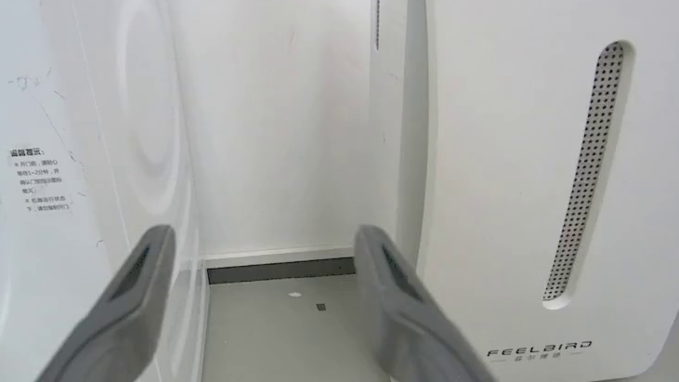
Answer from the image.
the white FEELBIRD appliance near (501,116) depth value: 19.6 in
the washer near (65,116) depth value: 10.6 in
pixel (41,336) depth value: 13.0 in
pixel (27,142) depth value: 10.6 in
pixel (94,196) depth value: 11.8 in
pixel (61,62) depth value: 10.4 in
